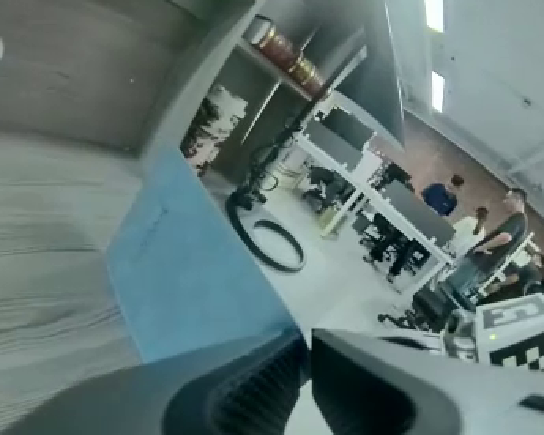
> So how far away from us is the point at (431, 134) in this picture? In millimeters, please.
It's roughly 3932 millimeters from the lens.
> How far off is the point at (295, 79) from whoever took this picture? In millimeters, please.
It's 389 millimeters away.
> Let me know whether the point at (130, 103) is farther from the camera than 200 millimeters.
yes
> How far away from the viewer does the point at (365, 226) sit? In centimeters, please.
Depth: 346.4 centimeters.
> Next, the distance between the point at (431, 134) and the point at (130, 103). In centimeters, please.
About 511.5 centimeters apart.
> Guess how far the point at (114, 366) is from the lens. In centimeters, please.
I'd say 16.5 centimeters.
